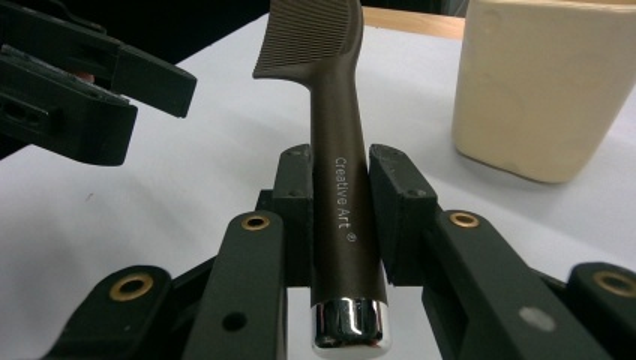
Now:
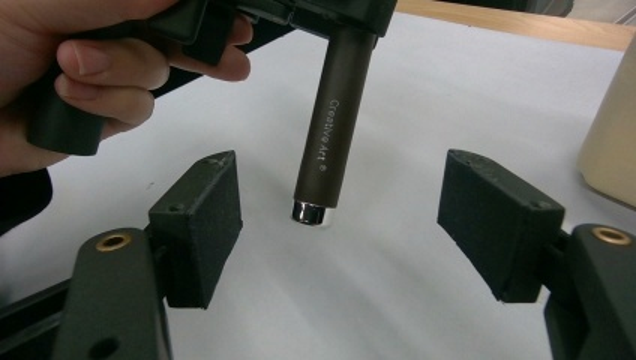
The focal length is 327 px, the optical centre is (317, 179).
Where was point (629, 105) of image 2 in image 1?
[469, 88]
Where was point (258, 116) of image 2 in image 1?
[191, 122]
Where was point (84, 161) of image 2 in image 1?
[13, 183]
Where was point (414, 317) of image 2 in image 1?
hidden
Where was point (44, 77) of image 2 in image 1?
out of view
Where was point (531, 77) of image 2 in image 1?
[425, 69]
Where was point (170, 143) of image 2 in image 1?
hidden
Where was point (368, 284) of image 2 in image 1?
hidden
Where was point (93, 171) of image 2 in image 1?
[25, 192]
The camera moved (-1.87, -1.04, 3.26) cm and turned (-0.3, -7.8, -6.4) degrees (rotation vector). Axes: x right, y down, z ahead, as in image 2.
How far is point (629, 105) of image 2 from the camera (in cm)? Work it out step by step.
Same point in image 1: (469, 88)
Lens distortion: small
Without the rotation = (469, 88) rotated by (0.3, 7.8, 6.4) degrees = (538, 100)
Parallax in x = 538 - 629 = -91 px
Pixels from centre = 538 - 317 = 221 px
Depth = (focal length * move right - pixels from centre * move ahead) / parallax = (327 * (-1.87) - 221 * 3.26) / (-91) = (-611.49 - 720.46) / (-91) = -1331.95 / (-91) = 14.6 cm
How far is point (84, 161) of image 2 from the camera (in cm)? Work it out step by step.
Same point in image 1: (13, 183)
Lens distortion: small
Without the rotation = (13, 183) rotated by (0.3, 7.8, 6.4) degrees = (88, 153)
Parallax in y = 153 - 161 = -8 px, too small to triangulate
Estimated depth ≈ 30.9 cm
